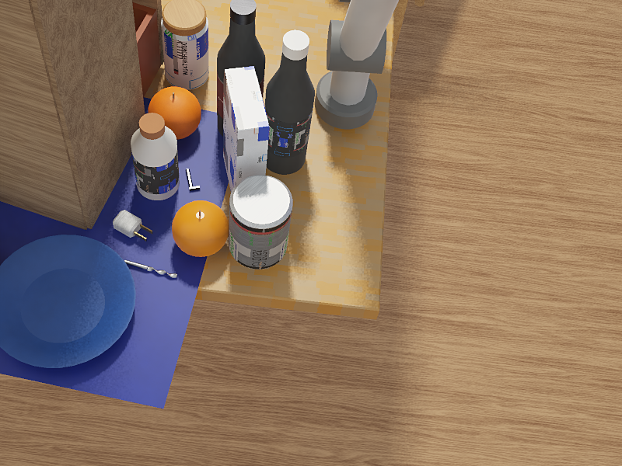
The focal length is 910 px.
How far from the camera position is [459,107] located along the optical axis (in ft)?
8.102

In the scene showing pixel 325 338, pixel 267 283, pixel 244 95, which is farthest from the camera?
pixel 325 338

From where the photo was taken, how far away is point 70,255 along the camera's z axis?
1112mm

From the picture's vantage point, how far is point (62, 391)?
6.500 ft

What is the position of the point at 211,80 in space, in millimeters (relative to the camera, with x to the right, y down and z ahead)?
(-141, -215, 1279)

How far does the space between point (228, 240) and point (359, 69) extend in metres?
0.274

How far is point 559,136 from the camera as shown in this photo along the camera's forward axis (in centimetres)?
245.1

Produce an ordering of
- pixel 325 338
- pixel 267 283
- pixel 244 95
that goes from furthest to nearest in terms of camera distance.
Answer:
1. pixel 325 338
2. pixel 267 283
3. pixel 244 95

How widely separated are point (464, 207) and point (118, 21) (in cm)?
144.8

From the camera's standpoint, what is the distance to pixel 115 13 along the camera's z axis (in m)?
0.988

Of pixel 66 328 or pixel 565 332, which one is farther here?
pixel 565 332

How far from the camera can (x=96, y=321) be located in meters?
1.079

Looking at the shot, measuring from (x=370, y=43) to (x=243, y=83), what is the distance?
160 mm

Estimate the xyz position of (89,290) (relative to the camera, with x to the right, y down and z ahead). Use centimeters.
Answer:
(-26.8, 6.9, 109.9)

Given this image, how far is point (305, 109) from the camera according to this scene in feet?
3.612

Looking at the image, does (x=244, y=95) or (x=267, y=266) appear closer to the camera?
(x=244, y=95)

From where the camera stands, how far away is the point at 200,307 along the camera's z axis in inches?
82.99

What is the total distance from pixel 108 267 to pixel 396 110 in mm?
1470

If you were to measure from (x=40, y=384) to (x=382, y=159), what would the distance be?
110.2 cm

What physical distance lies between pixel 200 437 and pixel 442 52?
4.198ft

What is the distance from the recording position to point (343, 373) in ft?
6.756

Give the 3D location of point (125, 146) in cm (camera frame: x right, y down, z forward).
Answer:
(-23.9, -11.2, 117.0)
